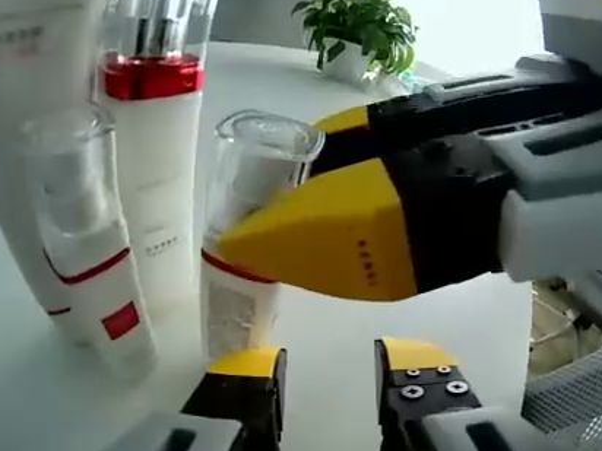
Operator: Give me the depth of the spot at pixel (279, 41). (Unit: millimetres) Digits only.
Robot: 2474
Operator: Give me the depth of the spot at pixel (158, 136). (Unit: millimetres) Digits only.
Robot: 97
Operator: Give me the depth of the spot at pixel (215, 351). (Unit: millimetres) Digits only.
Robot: 113
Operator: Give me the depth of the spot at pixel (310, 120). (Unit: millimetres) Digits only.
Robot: 471
